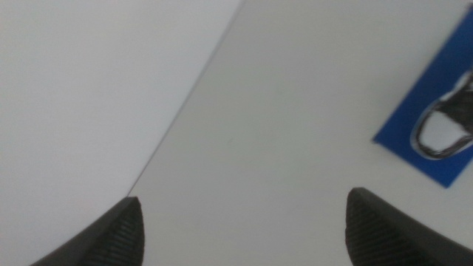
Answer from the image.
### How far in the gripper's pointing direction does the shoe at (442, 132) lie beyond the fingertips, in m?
Projected onto the approach axis, the distance from the fingertips to the shoe at (442, 132) comes to 0.263m.

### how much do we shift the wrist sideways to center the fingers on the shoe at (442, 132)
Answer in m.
Laterally, the shoe at (442, 132) lies away from the gripper tips by 0.234m to the right.

